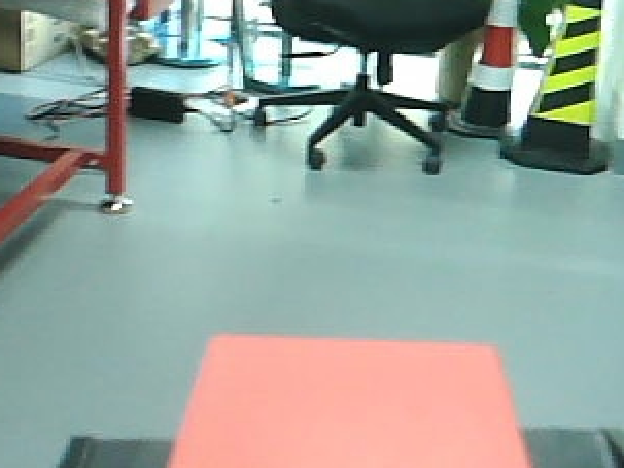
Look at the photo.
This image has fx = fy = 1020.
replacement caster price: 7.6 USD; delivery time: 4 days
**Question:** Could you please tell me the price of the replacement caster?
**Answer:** 7.6 USD

**Question:** Determine whether the grey floor at (293,260) is positioned at a distance of less than 5.7 metres from the camera. (Y/N)
**Answer:** Y

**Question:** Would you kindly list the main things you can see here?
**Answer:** Office chair, traffic cone, striped yellow-and-black marker, red metal frame, cables, cardboard box, floor

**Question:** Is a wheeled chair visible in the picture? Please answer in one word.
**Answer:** Yes

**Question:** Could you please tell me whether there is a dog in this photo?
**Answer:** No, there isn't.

